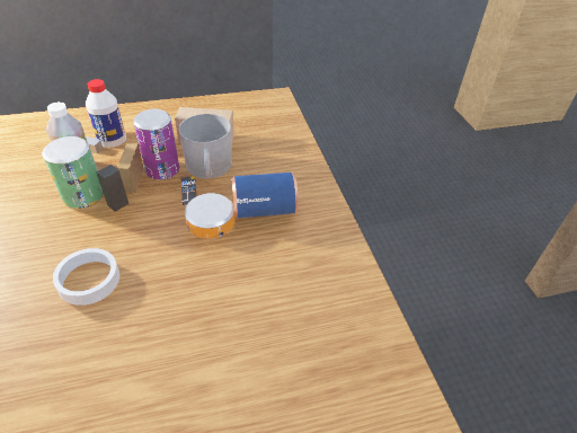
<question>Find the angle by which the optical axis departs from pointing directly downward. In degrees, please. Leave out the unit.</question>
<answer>45</answer>
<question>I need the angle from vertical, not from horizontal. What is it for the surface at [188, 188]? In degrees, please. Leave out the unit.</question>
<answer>89</answer>
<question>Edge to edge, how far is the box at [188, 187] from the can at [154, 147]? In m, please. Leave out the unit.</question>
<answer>0.021</answer>
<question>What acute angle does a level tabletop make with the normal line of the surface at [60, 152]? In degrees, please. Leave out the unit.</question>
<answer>90</answer>
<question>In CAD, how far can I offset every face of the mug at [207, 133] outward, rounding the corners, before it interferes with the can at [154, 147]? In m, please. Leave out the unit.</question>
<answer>0.010</answer>
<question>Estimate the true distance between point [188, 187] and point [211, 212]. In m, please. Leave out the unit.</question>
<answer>0.108</answer>
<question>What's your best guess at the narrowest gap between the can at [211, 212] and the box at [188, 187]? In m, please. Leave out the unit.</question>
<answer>0.011</answer>
